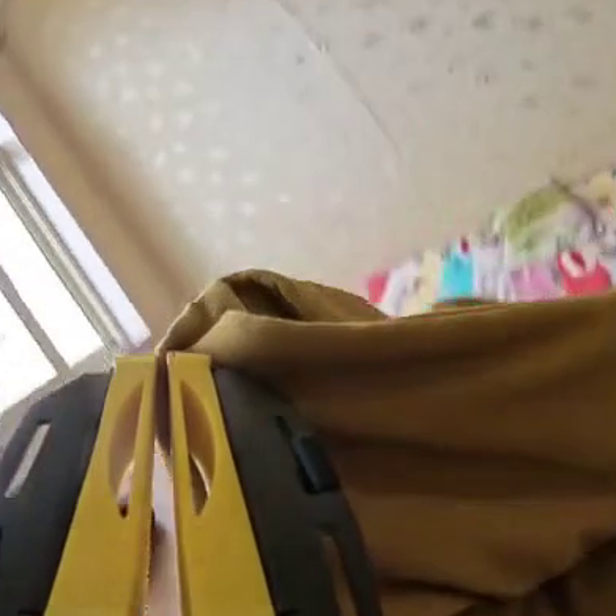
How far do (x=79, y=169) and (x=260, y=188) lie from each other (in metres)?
1.163

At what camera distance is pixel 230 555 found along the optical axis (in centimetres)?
6.5

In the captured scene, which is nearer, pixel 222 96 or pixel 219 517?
pixel 219 517

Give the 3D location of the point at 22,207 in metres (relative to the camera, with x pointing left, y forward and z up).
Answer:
(1.622, 2.200, 0.655)

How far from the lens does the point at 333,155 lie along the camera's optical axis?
182.7 centimetres

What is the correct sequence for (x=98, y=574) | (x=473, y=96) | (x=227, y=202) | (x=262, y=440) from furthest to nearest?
(x=227, y=202) > (x=473, y=96) > (x=262, y=440) > (x=98, y=574)

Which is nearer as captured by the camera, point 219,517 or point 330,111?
point 219,517

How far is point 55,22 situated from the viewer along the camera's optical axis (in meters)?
1.974

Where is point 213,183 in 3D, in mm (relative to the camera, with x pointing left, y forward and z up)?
(433, 2096, 611)

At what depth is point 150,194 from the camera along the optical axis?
2267 millimetres

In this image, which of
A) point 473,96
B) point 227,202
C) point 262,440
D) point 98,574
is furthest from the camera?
point 227,202

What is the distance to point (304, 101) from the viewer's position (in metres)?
1.770

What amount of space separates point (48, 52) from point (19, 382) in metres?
1.945

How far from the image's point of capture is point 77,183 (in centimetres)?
226.0

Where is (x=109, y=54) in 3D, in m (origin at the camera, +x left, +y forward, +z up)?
(0.924, 1.976, 1.373)

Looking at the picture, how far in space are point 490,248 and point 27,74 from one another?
2.705 m

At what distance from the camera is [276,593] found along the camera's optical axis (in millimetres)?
60

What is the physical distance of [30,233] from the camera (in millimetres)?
2197

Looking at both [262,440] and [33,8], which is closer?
[262,440]

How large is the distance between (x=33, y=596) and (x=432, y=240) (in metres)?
1.869

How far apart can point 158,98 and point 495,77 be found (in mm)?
1500

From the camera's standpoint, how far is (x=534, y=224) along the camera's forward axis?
4.327ft

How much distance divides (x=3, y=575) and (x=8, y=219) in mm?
2726
